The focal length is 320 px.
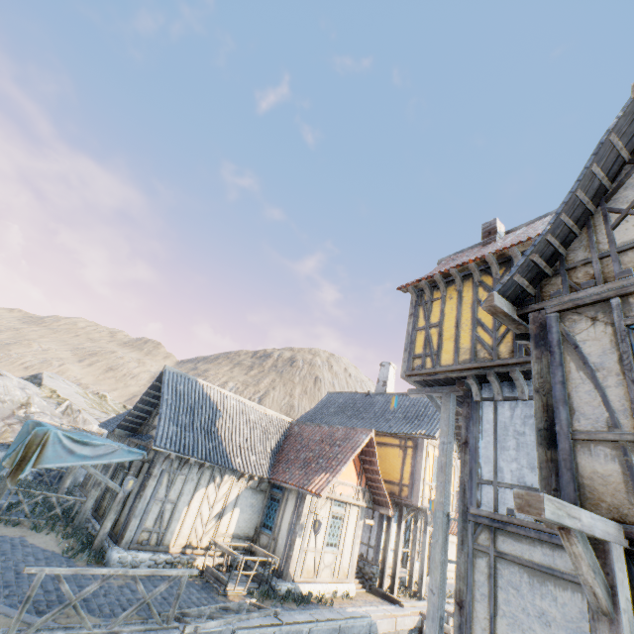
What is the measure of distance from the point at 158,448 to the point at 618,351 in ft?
40.0

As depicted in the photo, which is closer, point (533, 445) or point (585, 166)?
point (585, 166)

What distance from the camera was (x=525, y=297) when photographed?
545 cm

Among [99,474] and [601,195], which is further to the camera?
[99,474]

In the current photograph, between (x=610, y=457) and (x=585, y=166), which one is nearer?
(x=610, y=457)

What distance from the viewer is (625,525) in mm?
3289

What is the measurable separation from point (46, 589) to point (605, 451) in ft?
37.5

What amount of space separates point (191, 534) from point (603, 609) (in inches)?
485

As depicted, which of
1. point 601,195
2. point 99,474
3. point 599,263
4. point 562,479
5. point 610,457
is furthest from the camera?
point 99,474

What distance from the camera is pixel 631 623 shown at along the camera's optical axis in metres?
2.92

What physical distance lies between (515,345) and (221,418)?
39.2 ft

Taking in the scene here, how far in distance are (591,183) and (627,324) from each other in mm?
2377

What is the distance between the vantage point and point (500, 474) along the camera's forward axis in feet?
21.6

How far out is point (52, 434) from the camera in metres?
9.57

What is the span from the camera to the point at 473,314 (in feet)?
26.9

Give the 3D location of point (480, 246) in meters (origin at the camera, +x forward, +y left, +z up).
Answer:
(11.39, -5.89, 2.55)

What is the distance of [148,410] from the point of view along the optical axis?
14234 mm

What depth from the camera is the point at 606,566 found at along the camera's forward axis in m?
3.08

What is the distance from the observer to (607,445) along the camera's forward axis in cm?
372

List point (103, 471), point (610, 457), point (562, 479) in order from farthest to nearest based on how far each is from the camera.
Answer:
point (103, 471) > point (562, 479) > point (610, 457)

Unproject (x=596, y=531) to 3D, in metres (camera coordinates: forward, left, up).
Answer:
(3.03, -2.67, -2.05)

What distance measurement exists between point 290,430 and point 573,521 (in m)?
15.4

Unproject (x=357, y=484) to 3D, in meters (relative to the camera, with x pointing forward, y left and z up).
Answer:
(14.43, -1.83, -7.64)
